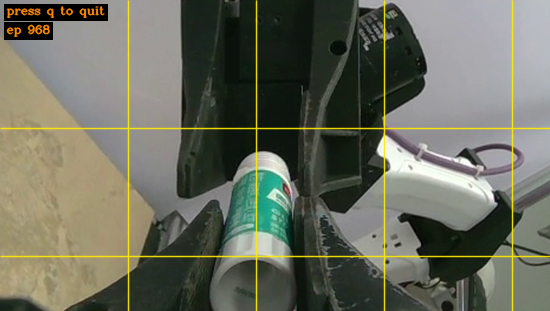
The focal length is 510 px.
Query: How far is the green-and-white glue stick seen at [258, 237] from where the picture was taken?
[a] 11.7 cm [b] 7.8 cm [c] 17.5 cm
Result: [a] 11.7 cm
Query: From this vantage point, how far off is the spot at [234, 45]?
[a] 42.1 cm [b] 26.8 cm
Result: [b] 26.8 cm
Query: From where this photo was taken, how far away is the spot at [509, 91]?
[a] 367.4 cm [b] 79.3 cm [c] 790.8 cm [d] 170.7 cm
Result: [b] 79.3 cm
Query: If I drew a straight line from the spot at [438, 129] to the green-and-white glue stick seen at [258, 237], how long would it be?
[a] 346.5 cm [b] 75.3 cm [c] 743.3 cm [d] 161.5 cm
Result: [b] 75.3 cm
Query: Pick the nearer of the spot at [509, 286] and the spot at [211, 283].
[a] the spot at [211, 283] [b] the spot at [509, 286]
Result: [a] the spot at [211, 283]
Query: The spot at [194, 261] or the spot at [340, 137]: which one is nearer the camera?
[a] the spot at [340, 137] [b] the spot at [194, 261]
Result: [b] the spot at [194, 261]
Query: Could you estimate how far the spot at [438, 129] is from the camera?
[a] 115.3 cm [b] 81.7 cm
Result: [b] 81.7 cm
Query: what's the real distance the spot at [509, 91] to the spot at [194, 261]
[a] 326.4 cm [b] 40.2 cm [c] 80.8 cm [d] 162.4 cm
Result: [c] 80.8 cm
